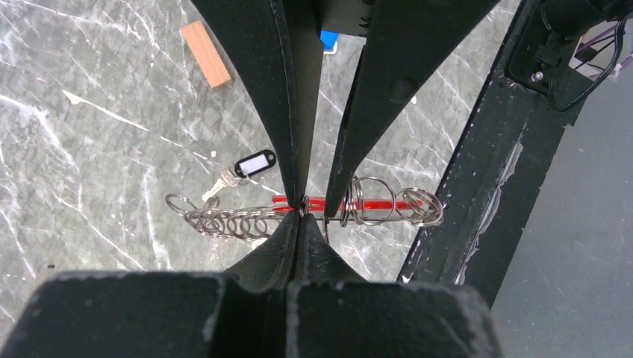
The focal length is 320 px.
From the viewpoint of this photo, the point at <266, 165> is 36.7 centimeters away.
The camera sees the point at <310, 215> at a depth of 13.8 centimeters.
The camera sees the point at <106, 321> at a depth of 3.1 centimeters.
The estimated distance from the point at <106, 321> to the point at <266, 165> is 33.9 centimeters.
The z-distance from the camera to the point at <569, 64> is 40.8 centimeters.
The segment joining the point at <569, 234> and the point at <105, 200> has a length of 55.5 centimeters.
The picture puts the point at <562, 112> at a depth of 40.4 centimeters.
